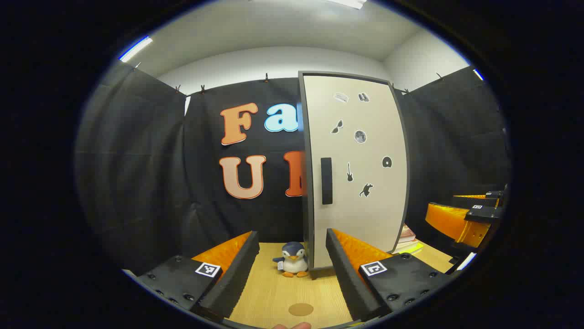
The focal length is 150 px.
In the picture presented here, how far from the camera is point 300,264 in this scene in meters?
0.54

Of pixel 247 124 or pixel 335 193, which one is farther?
pixel 247 124

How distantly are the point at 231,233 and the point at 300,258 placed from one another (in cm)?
67.6

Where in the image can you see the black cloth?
[136, 160]

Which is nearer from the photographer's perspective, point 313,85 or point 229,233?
point 313,85

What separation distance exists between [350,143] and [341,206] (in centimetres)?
22.6

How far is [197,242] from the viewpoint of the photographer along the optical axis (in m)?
0.76

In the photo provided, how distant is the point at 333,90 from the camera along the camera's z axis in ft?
1.43

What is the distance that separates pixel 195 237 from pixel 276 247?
61.1cm

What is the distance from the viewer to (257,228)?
954 millimetres

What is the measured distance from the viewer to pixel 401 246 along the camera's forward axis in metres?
0.57

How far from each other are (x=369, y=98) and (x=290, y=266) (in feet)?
2.85

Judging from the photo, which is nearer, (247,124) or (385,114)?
(385,114)

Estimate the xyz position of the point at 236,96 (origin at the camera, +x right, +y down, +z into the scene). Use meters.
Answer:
(-0.469, -0.647, 1.002)

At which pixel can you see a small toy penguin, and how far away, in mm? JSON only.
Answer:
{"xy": [293, 260], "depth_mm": 531}

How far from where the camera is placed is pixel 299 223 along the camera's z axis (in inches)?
37.32

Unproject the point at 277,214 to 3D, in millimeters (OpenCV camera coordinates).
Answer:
(-114, 365, 946)

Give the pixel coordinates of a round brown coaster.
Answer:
(300,309)

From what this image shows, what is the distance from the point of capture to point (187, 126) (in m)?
0.90

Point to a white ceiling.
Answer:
[273,28]

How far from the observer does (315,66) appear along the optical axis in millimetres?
1066
